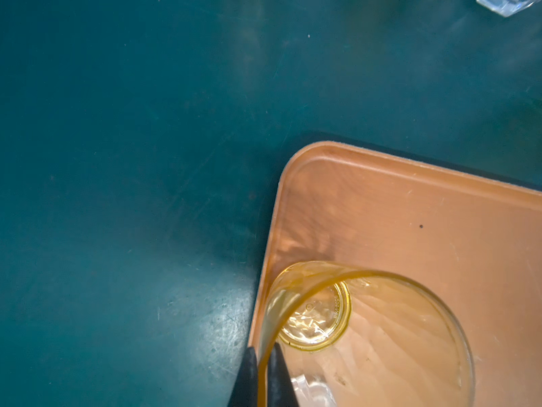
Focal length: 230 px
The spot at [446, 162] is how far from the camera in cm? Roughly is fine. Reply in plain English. Close to 19 cm.
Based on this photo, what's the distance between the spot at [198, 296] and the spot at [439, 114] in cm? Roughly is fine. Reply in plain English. Close to 22 cm.
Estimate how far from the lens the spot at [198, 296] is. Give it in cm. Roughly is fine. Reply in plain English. Estimated at 16 cm.
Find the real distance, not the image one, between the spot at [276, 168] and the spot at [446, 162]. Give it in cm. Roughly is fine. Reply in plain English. It comes to 13 cm.
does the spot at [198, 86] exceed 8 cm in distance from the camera yes
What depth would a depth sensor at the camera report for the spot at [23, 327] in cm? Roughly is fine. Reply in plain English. Somewhere near 15 cm.
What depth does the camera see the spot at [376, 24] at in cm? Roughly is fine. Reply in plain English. 18 cm from the camera.
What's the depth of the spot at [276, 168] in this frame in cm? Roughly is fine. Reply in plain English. Roughly 17 cm.
